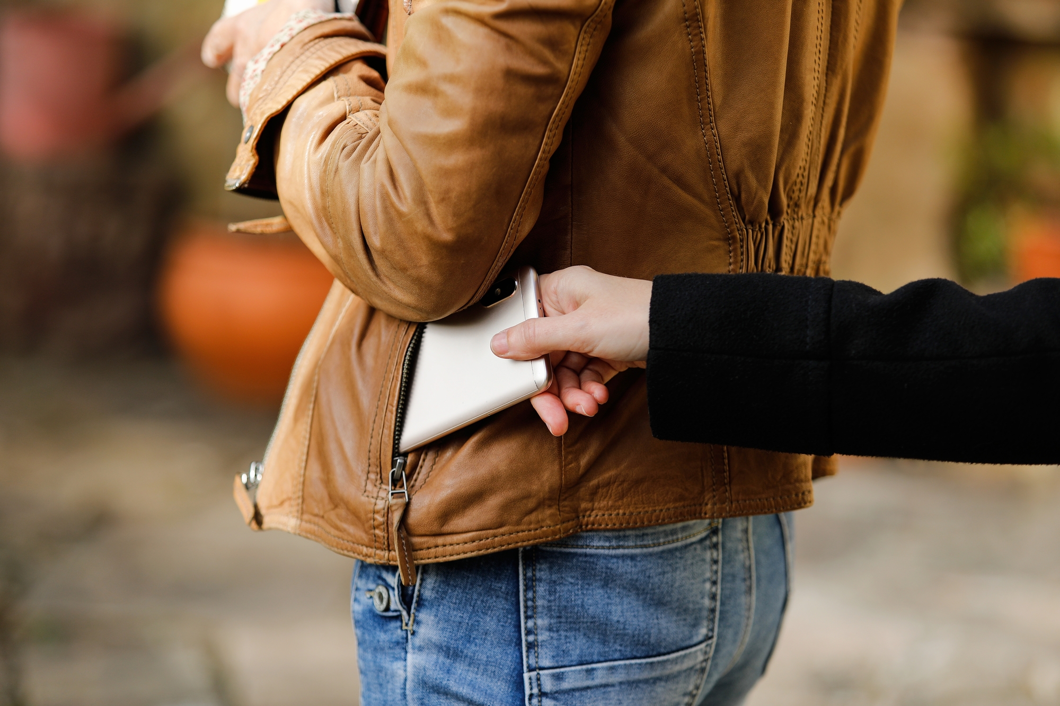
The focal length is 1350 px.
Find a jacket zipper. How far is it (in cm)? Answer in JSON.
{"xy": [402, 463], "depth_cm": 92.7}
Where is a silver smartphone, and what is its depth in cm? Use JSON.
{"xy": [473, 364], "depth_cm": 91.5}
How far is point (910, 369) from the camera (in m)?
0.825
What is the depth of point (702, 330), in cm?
85.0
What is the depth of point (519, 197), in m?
0.848
